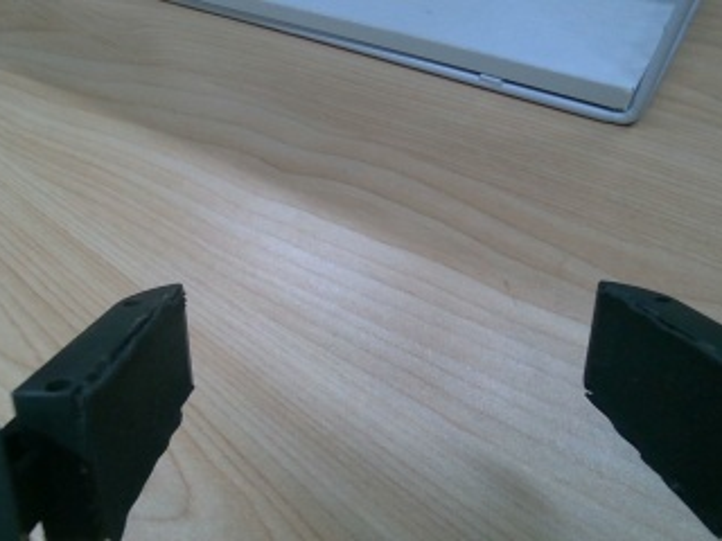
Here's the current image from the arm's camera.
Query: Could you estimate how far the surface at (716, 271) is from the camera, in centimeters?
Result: Approximately 15.1 cm
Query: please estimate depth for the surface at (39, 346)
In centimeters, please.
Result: Approximately 14.8 cm
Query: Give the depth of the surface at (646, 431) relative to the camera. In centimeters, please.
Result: Approximately 8.1 cm
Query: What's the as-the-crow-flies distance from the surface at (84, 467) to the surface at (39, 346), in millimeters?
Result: Approximately 110 mm
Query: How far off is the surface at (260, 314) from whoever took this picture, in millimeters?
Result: Approximately 151 mm
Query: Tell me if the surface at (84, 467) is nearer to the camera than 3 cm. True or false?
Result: False
